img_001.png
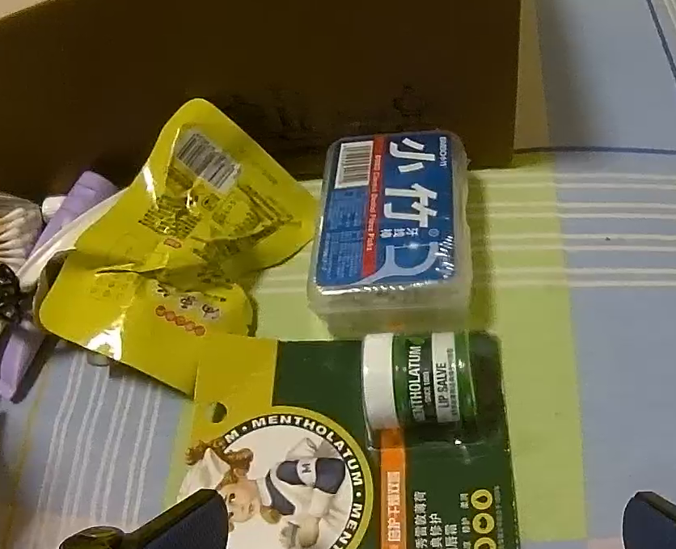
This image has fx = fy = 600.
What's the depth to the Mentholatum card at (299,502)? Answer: 191 mm
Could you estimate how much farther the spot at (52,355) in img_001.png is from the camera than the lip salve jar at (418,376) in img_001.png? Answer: 64 mm
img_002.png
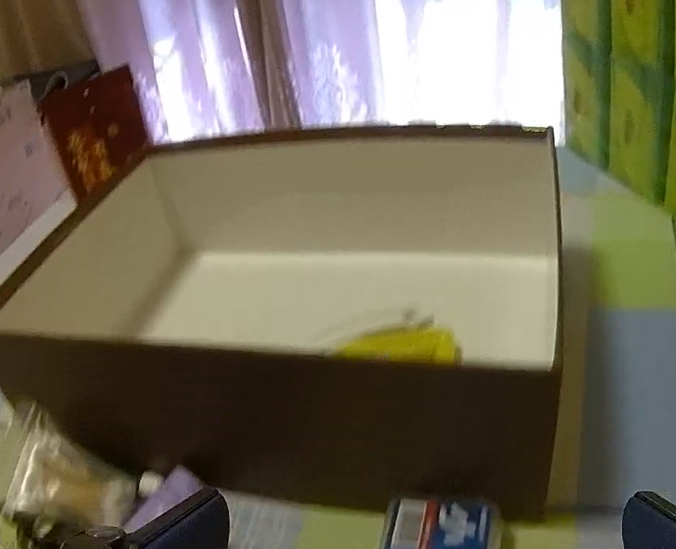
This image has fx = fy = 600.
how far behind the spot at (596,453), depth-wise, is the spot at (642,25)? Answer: 127 mm
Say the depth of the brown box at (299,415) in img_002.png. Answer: 268 mm
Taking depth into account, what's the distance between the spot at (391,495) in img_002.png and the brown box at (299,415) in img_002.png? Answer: 68 mm
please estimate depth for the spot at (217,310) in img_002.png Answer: 477 mm
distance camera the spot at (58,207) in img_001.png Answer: 270 mm
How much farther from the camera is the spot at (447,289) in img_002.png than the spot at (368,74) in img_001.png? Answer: 203 mm
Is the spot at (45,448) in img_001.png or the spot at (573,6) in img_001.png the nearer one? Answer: the spot at (45,448) in img_001.png
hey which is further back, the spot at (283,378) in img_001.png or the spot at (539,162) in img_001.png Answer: the spot at (539,162) in img_001.png
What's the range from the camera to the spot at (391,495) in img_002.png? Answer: 289 mm
